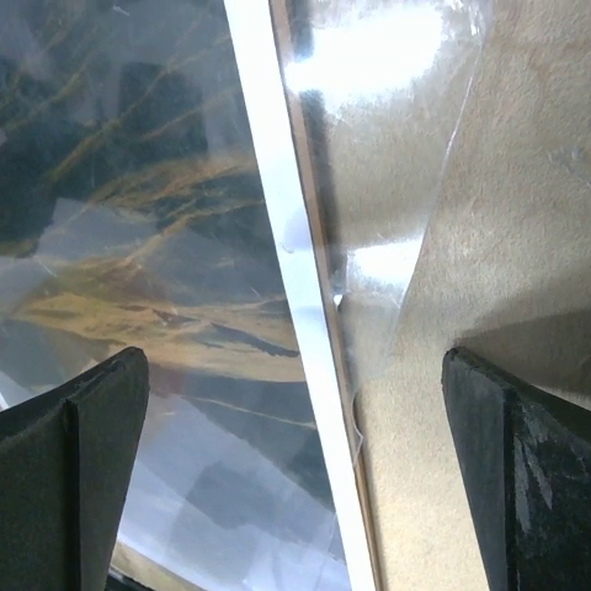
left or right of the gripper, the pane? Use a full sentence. The lateral correction needed for the pane is to the left.
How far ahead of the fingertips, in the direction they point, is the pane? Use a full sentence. The forward distance from the fingertips along the gripper's axis to the pane is 0.084 m.
